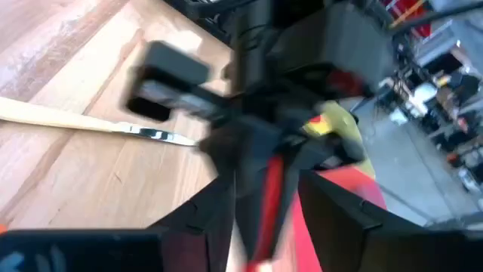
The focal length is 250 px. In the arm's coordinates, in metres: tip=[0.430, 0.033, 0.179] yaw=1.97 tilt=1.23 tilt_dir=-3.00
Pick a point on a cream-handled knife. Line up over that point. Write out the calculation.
Cream-handled knife: at (19, 112)
Going straight down, the gripper lands: below the image
Error right in the image ≈ -0.145 m
Error up in the image ≈ 0.106 m
Image right, in the arm's axes = (cos(yaw), sin(yaw)) = (cos(1.97), sin(1.97)) = (-0.389, 0.921)
Image up, in the arm's axes = (-sin(yaw), cos(yaw)) = (-0.921, -0.389)
Move = error right * image right + error up * image up = -0.145 * (-0.389, 0.921) + 0.106 * (-0.921, -0.389) = (-0.041, -0.175) m
Target = tip + move = (0.430, 0.033) + (-0.041, -0.175) = (0.389, -0.142) m
Length of the move = sqrt((-0.041)^2 + (-0.175)^2) = 0.180 m
Lined up before moving (within 0.02 m)? 0.180 >= 0.02, so no
